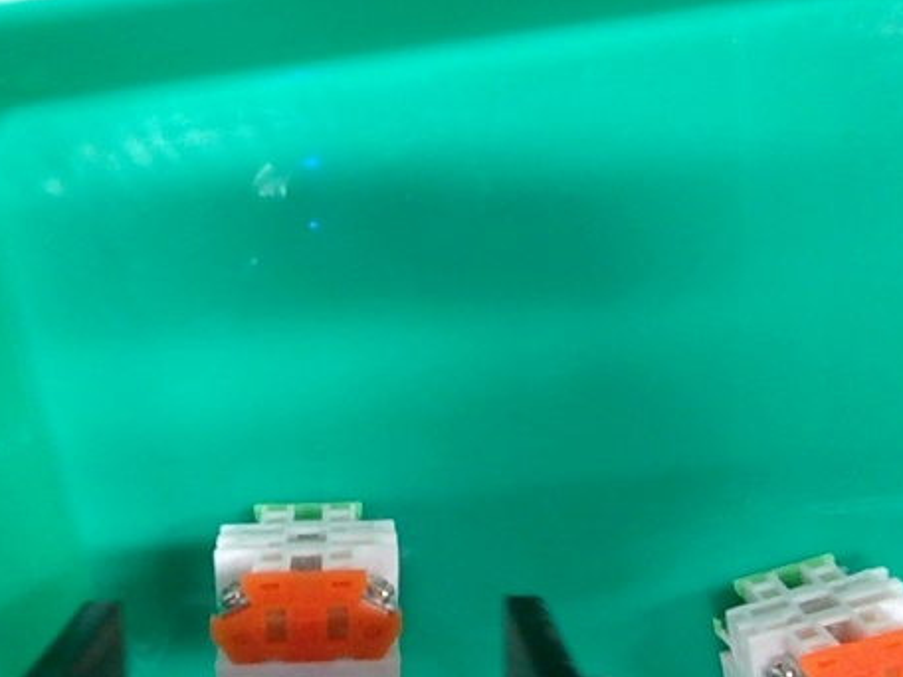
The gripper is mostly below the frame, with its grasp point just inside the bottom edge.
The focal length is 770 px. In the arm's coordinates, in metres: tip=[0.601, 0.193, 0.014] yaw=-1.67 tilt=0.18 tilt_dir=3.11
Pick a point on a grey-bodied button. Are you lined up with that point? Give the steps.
Grey-bodied button: pixel (307, 650)
Where the gripper would land: (316, 658)
Error right in the image ≈ -0.001 m
Error up in the image ≈ 0.011 m
Image right, in the arm's axes = (cos(yaw), sin(yaw)) = (cos(-1.67), sin(-1.67)) = (-0.099, -0.995)
Image up, in the arm's axes = (-sin(yaw), cos(yaw)) = (0.995, -0.099)
Move = error right × image right + error up × image up = -0.001 × (-0.099, -0.995) + 0.011 × (0.995, -0.099) = (0.011, 0.000) m
Target = tip + move = (0.601, 0.193) + (0.011, 0.000) = (0.612, 0.193) m
Distance to move = √(0.011² + 0.000²) = 0.011 m
Lined up (within 0.02 m)? 0.011 < 0.02, so yes
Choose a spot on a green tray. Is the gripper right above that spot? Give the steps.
Green tray: pixel (319, 242)
Where the gripper would land: (316, 658)
Error right in the image ≈ 0.003 m
Error up in the image ≈ 0.087 m
Image right, in the arm's axes = (cos(yaw), sin(yaw)) = (cos(-1.67), sin(-1.67)) = (-0.099, -0.995)
Image up, in the arm's axes = (-sin(yaw), cos(yaw)) = (0.995, -0.099)
Move = error right × image right + error up × image up = 0.003 × (-0.099, -0.995) + 0.087 × (0.995, -0.099) = (0.086, -0.012) m
Target = tip + move = (0.601, 0.193) + (0.086, -0.012) = (0.687, 0.181) m
Distance to move = √(0.086² + (-0.012)²) = 0.087 m
Lined up (within 0.02 m)? 0.087 ≥ 0.02, so no
